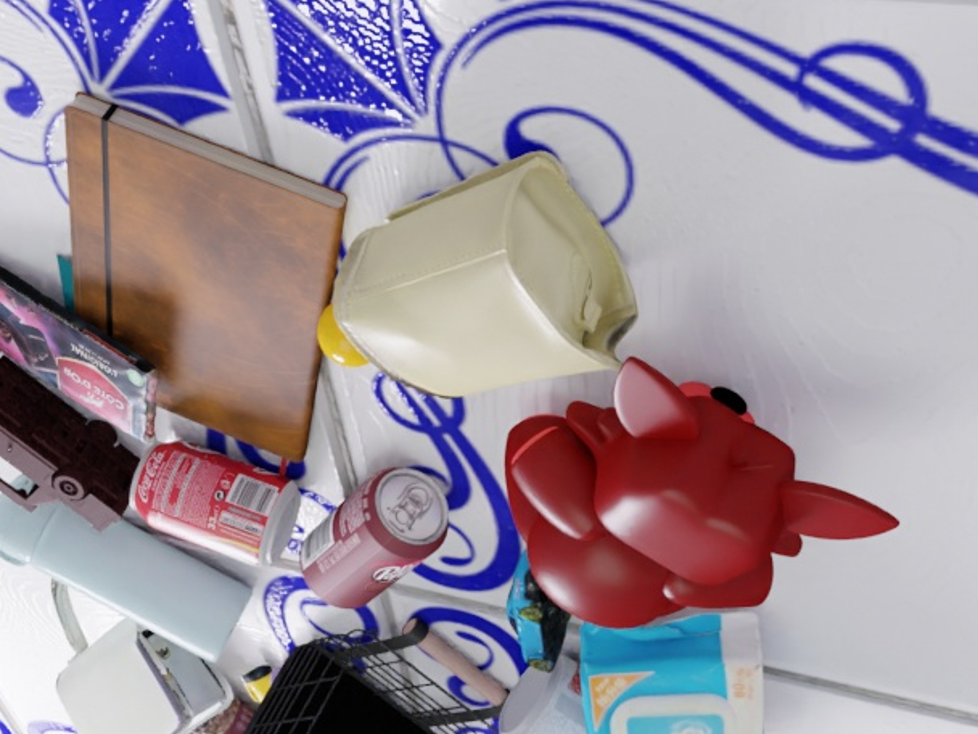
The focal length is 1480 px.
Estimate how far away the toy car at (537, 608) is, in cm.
97.4
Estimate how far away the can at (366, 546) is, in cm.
96.9
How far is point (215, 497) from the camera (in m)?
0.975
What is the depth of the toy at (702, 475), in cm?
77.7
